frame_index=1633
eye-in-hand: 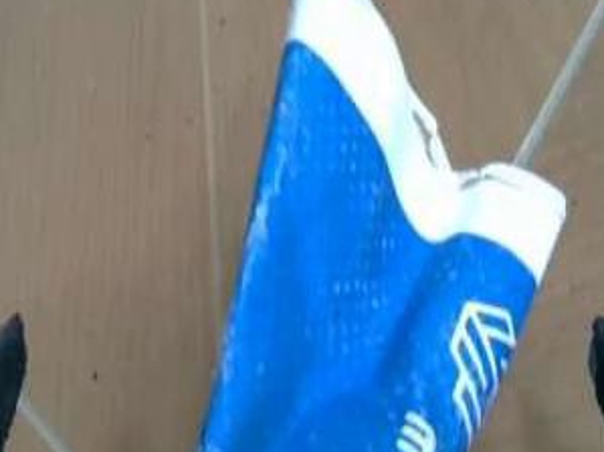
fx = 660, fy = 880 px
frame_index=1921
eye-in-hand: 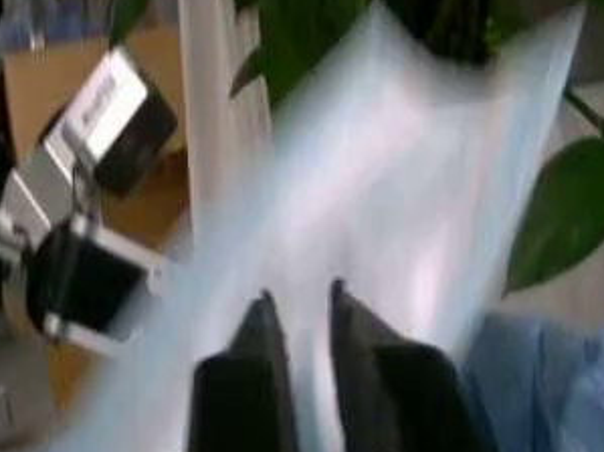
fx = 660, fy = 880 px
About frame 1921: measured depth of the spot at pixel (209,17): 1052 millimetres.
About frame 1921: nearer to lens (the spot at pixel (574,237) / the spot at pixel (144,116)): The spot at pixel (144,116).
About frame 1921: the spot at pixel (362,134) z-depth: 166 millimetres.
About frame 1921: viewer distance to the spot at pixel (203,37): 1052 millimetres.
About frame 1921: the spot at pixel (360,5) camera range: 466 millimetres.
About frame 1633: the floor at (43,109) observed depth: 277 millimetres.
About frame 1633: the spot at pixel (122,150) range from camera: 251 millimetres.
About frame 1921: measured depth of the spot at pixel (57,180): 290 millimetres.
